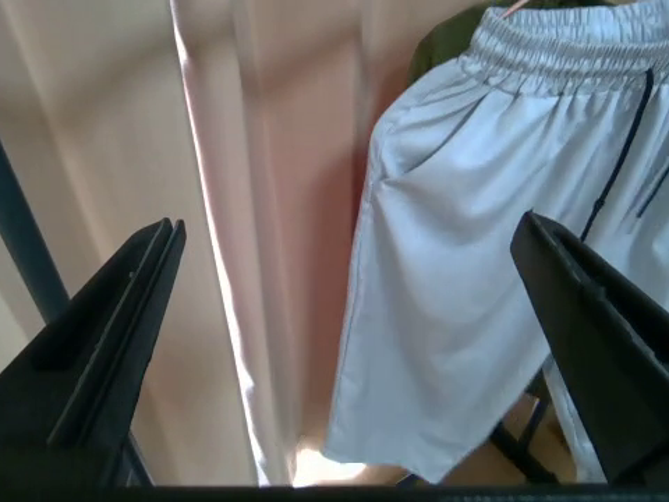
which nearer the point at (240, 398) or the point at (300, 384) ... the point at (240, 398)
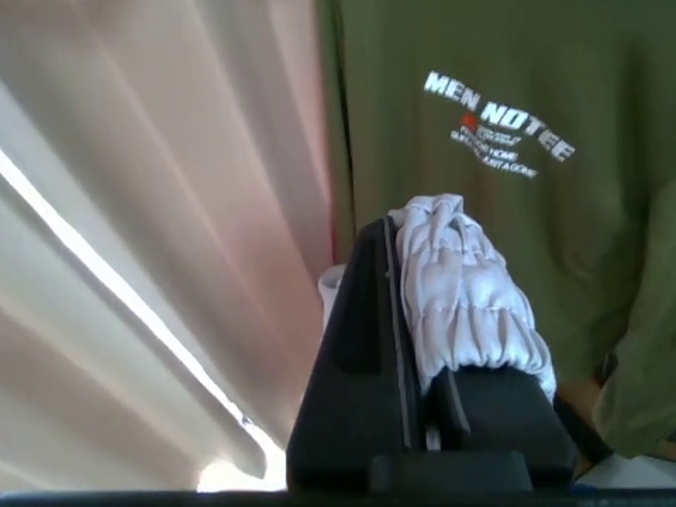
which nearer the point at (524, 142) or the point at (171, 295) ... the point at (524, 142)
